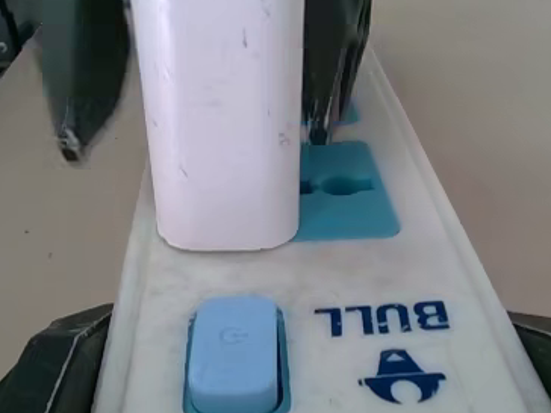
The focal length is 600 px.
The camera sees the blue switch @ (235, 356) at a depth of 0.070 m.
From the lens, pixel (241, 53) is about 0.078 m away.
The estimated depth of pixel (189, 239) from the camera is 0.091 m.
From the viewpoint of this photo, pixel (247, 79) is 0.080 m away.
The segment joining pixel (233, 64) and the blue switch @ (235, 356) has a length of 0.037 m.
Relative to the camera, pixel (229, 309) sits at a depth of 0.076 m.
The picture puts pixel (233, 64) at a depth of 0.079 m.
